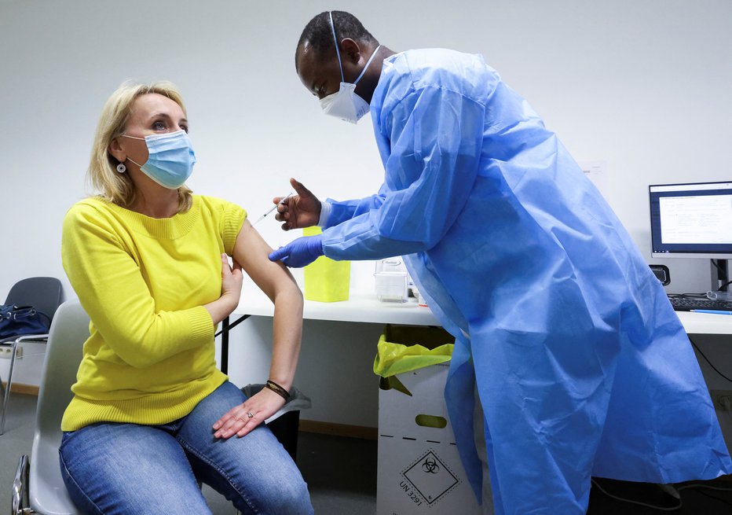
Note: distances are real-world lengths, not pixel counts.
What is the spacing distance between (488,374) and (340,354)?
5.06 ft

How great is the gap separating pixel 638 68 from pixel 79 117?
3.28 metres

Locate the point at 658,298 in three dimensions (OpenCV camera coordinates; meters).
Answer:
(0.67, 0.09, 0.99)

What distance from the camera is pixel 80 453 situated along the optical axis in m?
0.85

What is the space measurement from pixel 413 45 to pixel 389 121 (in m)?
1.53

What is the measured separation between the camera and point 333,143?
7.77 feet

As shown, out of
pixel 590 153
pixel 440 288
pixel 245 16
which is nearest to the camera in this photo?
pixel 440 288

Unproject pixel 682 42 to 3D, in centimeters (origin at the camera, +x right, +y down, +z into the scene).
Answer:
(146, -99, 199)

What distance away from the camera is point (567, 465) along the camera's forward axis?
0.85 m

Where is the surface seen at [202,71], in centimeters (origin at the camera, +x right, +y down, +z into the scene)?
(-98, -111, 259)

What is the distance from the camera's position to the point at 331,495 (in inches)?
68.0

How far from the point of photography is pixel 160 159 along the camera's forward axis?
41.8 inches

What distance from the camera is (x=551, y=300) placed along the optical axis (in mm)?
836

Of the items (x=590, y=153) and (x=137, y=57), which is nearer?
(x=590, y=153)

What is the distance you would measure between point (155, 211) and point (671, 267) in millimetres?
2174

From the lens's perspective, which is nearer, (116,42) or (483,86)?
(483,86)

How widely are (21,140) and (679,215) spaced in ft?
12.9

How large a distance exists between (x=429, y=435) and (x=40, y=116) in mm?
3261

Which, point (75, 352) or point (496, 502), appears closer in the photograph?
point (496, 502)

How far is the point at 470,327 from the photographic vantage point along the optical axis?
0.96 m

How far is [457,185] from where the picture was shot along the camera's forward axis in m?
0.90

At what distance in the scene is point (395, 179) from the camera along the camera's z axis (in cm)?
94

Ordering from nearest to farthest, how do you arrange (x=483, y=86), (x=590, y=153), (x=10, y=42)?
(x=483, y=86), (x=590, y=153), (x=10, y=42)
